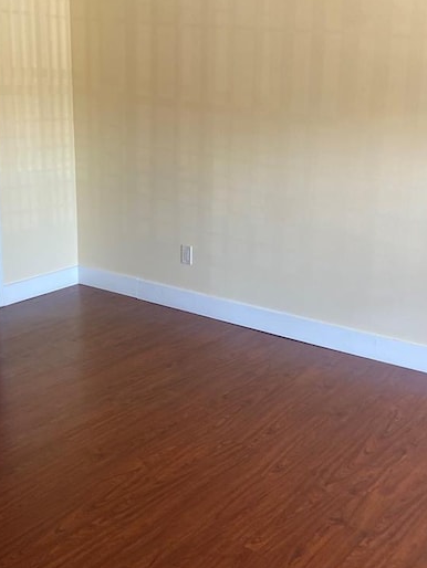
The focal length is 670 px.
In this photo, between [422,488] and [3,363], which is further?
[3,363]

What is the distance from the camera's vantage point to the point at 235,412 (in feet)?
10.6

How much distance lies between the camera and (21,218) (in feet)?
15.0

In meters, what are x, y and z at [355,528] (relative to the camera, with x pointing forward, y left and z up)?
(2.43, -0.50, -0.86)

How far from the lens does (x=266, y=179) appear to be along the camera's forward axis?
3965 mm

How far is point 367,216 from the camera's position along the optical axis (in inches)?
144

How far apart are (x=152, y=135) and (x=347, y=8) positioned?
151 centimetres

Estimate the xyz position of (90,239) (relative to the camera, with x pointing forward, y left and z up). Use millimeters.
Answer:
(4938, 917, 334)

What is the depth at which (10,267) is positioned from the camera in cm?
459

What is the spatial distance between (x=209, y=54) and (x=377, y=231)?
1.46 metres

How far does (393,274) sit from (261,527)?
5.64 feet

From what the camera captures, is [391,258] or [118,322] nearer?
[391,258]

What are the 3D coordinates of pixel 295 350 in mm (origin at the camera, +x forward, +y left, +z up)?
(3943, -474, -384)

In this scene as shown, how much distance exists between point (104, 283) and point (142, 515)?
2.68m

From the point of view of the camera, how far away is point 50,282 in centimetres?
488

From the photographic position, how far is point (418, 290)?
11.8 feet

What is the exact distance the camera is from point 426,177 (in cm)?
341

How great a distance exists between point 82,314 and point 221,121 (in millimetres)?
1571

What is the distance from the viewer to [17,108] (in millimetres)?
4355

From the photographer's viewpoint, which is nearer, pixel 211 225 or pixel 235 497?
pixel 235 497

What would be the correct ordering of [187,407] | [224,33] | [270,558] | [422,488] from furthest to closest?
[224,33] > [187,407] > [422,488] > [270,558]

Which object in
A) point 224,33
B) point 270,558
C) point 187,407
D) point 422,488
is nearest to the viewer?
point 270,558

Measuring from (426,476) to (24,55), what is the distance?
347cm
